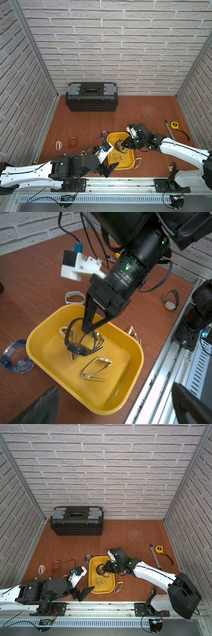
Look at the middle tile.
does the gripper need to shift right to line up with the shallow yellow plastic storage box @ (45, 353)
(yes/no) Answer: No
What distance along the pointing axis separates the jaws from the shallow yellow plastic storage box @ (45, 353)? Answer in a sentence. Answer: To be level with the shallow yellow plastic storage box @ (45, 353), the gripper must still advance 0.168 metres.
